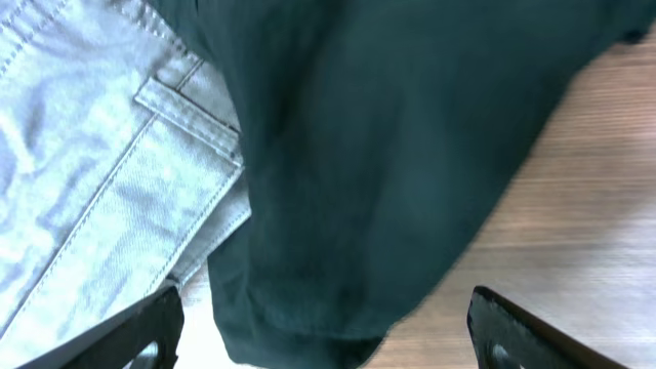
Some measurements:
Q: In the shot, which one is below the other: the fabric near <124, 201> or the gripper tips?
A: The gripper tips.
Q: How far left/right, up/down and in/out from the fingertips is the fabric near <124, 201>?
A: 7.8 cm left, 1.0 cm up, 4.1 cm forward.
